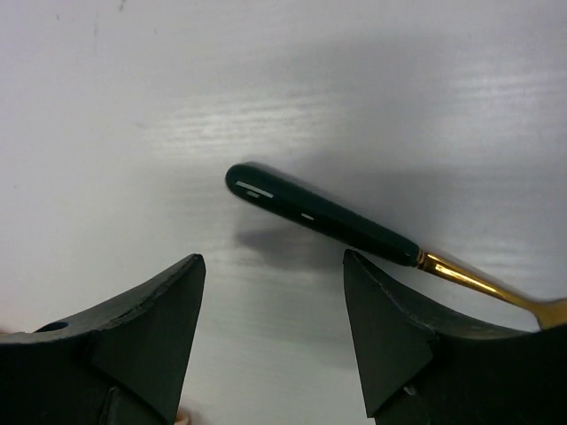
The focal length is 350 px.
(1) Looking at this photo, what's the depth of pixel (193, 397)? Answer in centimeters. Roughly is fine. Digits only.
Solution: 20
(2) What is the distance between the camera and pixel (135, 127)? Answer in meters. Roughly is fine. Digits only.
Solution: 0.17
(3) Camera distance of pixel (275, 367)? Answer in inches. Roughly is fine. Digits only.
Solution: 7
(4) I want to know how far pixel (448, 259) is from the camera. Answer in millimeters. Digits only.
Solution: 140
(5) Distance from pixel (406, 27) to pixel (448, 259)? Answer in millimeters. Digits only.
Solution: 89
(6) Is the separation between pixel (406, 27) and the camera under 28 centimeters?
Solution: Yes
